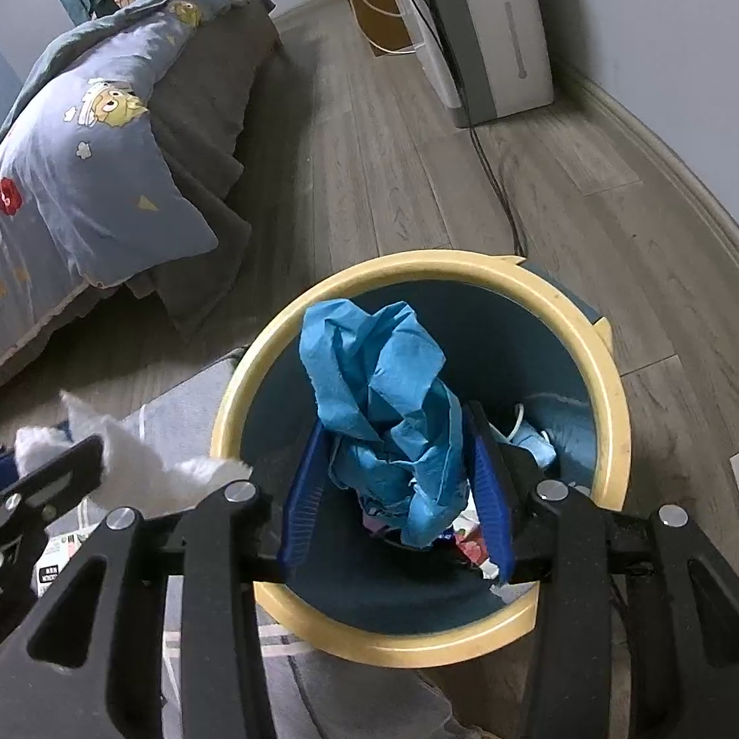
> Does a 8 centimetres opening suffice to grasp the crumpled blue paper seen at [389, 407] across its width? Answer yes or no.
Yes
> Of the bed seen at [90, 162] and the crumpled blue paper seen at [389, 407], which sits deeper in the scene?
bed
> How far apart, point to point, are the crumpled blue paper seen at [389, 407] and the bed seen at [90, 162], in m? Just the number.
0.611
